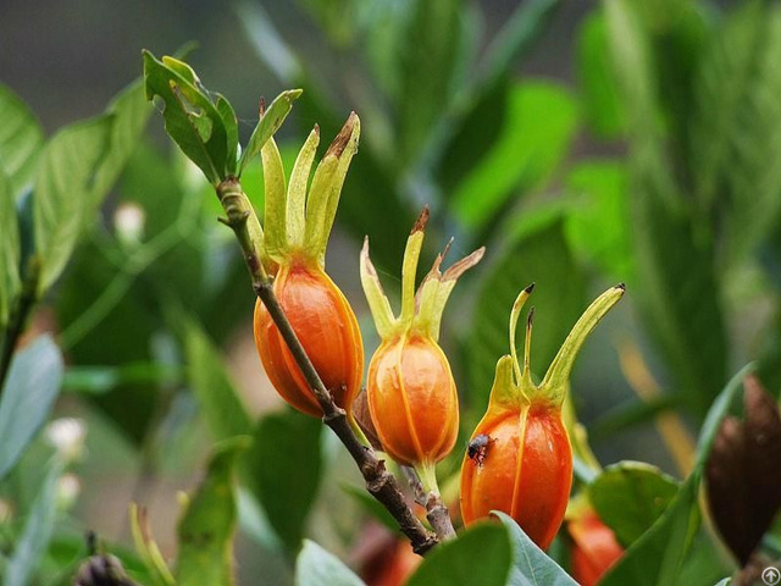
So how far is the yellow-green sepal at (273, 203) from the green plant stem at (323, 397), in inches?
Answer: Approx. 1.4 inches
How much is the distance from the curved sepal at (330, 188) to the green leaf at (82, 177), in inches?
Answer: Approx. 5.3 inches
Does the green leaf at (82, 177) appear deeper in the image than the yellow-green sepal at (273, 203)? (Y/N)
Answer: Y
